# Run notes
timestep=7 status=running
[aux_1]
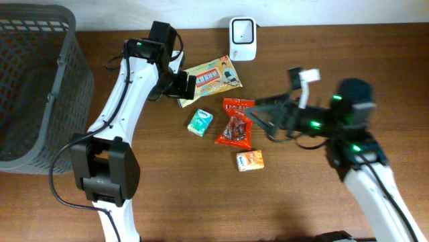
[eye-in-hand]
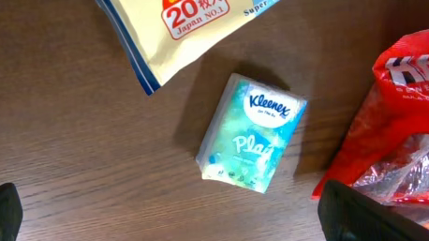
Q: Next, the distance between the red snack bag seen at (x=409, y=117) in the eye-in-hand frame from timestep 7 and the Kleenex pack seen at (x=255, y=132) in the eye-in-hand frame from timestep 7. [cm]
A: ~10 cm
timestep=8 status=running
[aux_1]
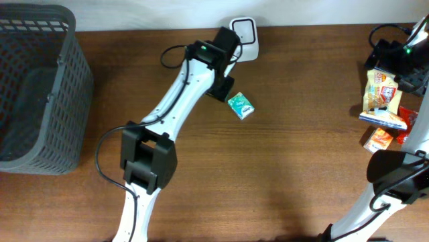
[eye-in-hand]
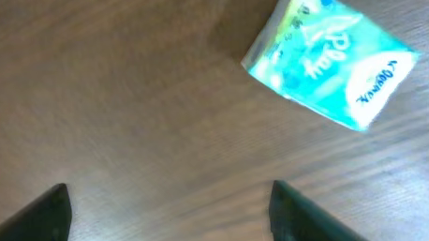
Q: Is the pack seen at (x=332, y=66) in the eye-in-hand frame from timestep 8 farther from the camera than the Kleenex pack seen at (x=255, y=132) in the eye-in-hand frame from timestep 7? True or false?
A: False
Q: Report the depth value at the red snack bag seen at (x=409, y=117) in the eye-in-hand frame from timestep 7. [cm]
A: ~19 cm
